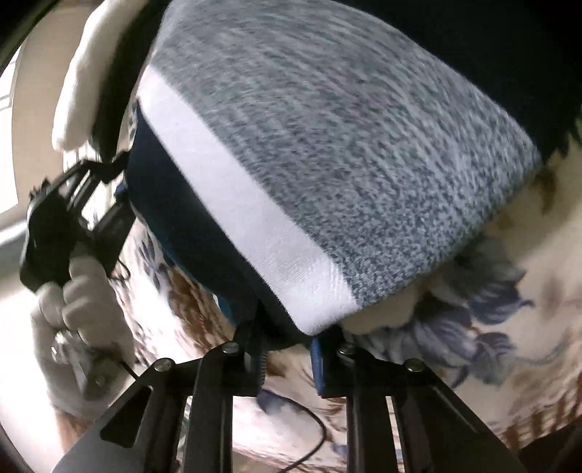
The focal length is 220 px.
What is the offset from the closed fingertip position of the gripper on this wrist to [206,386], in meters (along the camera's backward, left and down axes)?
(0.071, 0.029, 0.008)

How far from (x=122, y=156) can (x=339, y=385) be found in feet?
0.714

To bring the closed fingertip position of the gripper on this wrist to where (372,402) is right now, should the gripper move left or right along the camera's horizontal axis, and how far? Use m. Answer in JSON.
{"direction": "right", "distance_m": 0.023}

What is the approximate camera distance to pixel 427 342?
106 millimetres

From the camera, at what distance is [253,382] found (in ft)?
0.229

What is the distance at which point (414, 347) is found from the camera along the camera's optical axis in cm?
11.1

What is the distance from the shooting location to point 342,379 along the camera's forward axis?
66 mm

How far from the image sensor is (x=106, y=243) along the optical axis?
14.2cm

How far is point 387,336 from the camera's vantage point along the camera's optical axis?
0.121m

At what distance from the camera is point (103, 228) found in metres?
0.136

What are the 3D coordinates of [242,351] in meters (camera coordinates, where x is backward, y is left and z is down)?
(-0.080, 0.020, 0.041)

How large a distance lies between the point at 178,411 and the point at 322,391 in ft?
0.163

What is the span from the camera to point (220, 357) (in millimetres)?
74

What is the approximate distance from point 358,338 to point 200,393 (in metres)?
0.106

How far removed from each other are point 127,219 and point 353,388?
0.681 feet

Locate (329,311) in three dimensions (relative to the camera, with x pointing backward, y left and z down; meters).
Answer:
(-0.081, -0.014, 0.024)

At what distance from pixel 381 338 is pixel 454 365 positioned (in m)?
0.054

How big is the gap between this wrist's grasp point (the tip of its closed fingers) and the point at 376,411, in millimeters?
85

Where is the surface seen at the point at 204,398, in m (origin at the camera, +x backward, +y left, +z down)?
(-0.053, 0.027, 0.046)

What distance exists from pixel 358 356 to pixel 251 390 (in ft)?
0.136

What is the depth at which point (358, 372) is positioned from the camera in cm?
6.5
